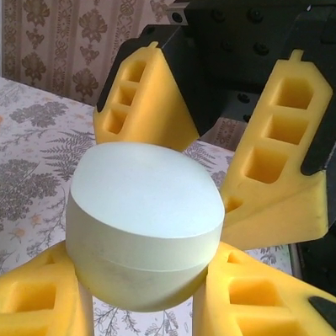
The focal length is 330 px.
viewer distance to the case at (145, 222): 6.7 cm
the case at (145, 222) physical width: 3.6 cm
